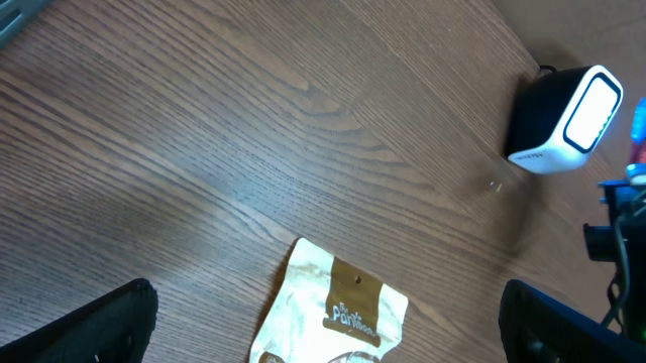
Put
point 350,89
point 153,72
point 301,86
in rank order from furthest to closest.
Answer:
point 350,89 > point 301,86 > point 153,72

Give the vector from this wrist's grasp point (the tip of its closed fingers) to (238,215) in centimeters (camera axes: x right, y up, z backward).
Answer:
(-6.9, 0.7, -17.2)

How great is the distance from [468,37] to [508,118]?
4.74 inches

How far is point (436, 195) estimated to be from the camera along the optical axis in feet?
1.227

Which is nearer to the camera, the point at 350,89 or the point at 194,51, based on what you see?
the point at 194,51

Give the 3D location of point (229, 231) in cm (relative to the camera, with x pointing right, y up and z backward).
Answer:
(-7.7, -4.0, -26.4)

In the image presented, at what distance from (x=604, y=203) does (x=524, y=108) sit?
0.998ft

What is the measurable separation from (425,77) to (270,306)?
0.939 feet

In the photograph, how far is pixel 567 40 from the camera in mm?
419

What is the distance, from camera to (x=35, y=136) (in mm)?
206

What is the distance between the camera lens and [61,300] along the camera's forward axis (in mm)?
213

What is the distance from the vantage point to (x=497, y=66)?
422mm

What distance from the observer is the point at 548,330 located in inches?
2.73

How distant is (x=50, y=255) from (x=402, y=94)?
0.326m

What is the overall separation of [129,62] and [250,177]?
120mm

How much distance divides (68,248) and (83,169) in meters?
0.053

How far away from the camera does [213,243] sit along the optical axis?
25.8 centimetres

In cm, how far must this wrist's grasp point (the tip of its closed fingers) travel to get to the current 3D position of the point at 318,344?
22.2

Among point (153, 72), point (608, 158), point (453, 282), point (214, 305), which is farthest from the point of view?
point (608, 158)

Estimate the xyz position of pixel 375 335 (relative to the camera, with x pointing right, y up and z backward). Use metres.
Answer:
(0.050, -0.149, -0.318)

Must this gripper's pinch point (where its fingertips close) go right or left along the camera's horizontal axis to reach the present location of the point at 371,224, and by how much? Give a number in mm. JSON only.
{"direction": "right", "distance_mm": 49}

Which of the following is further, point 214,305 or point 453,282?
point 453,282

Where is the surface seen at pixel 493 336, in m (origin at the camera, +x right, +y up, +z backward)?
(0.222, -0.203, -0.428)

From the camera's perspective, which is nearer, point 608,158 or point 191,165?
point 191,165

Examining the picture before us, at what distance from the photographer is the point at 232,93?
264 mm

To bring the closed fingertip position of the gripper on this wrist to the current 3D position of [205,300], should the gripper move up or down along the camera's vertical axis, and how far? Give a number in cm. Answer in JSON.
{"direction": "down", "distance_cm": 5.9}

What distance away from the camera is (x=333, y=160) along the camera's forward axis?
1.014 feet
